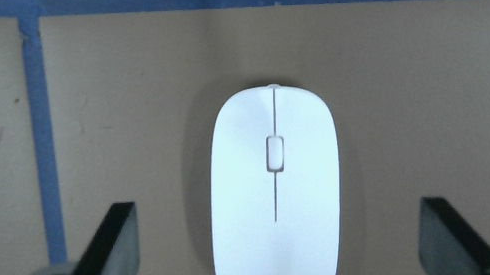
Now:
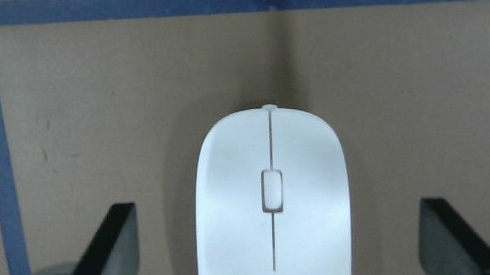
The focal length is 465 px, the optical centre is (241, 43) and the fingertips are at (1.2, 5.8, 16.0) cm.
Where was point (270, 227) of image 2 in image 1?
[273, 184]
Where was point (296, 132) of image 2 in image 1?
[295, 105]
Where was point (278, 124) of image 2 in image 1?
[281, 99]
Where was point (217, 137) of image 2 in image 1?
[229, 110]
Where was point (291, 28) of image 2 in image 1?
[292, 21]
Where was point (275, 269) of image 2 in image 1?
[276, 220]
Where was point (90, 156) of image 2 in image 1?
[120, 128]
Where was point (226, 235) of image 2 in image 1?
[235, 190]
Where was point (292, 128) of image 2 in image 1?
[292, 102]
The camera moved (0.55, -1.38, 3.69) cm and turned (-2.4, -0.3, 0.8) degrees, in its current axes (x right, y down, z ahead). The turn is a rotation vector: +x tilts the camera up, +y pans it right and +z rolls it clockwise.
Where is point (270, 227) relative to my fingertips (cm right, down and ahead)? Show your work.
In image 1: (273, 184)
Lens distortion: small
With the camera's turn undone = (273, 184) rotated by (2.4, 0.3, -0.8) degrees = (277, 163)
Shift in y = 163 - 227 = -64 px
Pixels from centre = 163 - 43 = 120 px
Depth = (focal length · move down - pixels from centre · move ahead) / shift = (465 · (-1.38) - 120 · 3.69) / (-64) = (-641.7 - 442.8) / (-64) = -1084.5 / (-64) = 16.9 cm
Right of the camera = (x - centre x) · depth / focal length = (270 - 241) · 16.9 / 465 = 1.1 cm
Down from the camera = (y - centre y) · depth / focal length = (227 - 43) · 16.9 / 465 = 6.7 cm
Offset = (right, down, depth) - fingertips = (1.1, 6.7, 16.9) - (1.2, 5.8, 16.0) = (-0.1, 0.9, 0.9) cm
Is that point where the fingertips would close? maybe
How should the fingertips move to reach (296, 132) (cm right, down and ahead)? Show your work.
In image 1: (295, 105)
Lens distortion: small
With the camera's turn undone = (295, 105) rotated by (2.4, 0.3, -0.8) degrees = (298, 85)
Shift in y = 85 - 132 = -47 px
Pixels from centre = 85 - 43 = 42 px
Depth = (focal length · move down - pixels from centre · move ahead) / shift = (465 · (-1.38) - 42 · 3.69) / (-47) = (-641.7 - 154.98) / (-47) = -796.68 / (-47) = 17.0 cm
Right of the camera = (x - centre x) · depth / focal length = (296 - 241) · 17.0 / 465 = 2.0 cm
Down from the camera = (y - centre y) · depth / focal length = (132 - 43) · 17.0 / 465 = 3.3 cm
Offset = (right, down, depth) - fingertips = (2.0, 3.3, 17.0) - (1.2, 5.8, 16.0) = (0.8, -2.5, 1.0) cm
Is that point where the fingertips would close? no
